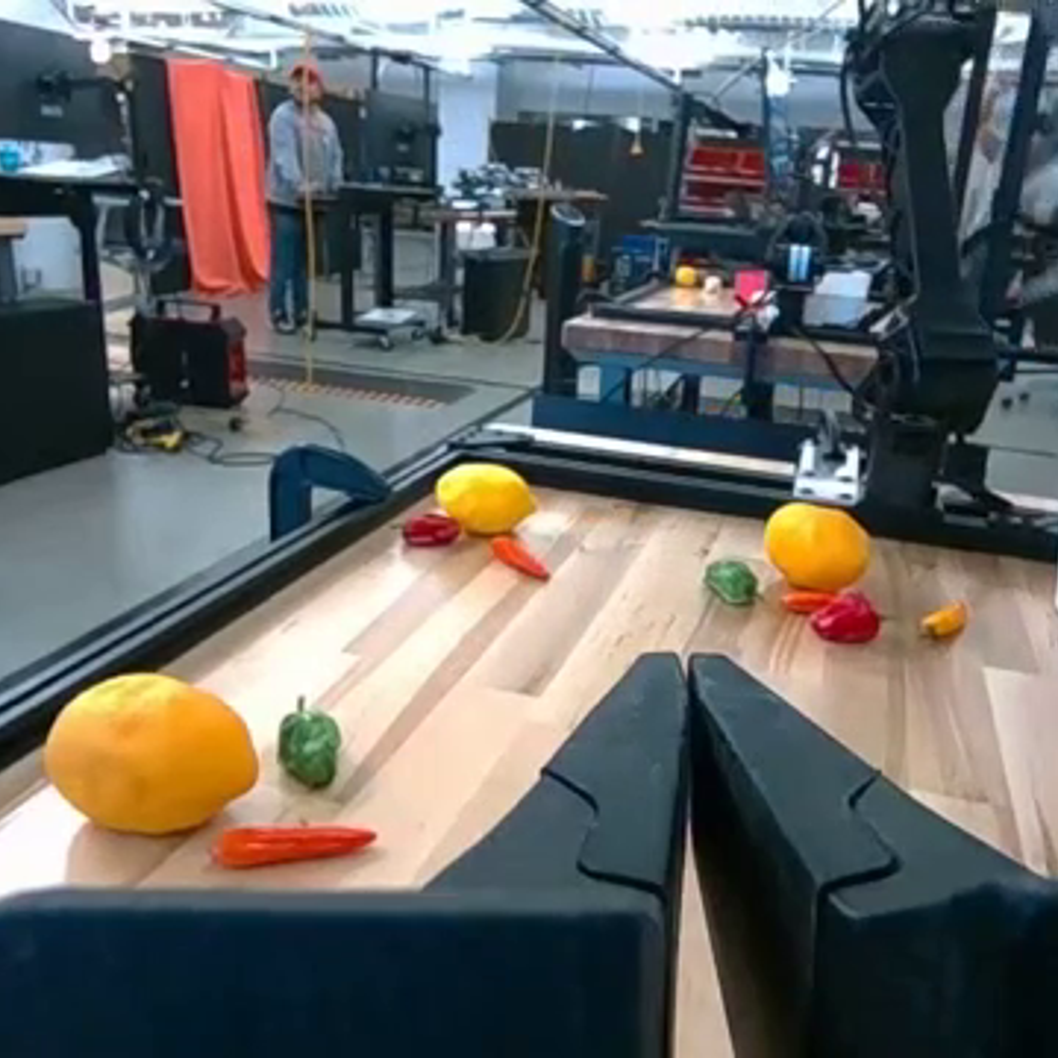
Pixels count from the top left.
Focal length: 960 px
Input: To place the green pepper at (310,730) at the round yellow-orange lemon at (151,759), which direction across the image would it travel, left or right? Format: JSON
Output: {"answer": "left"}
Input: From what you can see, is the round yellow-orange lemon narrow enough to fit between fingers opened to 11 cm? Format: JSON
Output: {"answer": true}
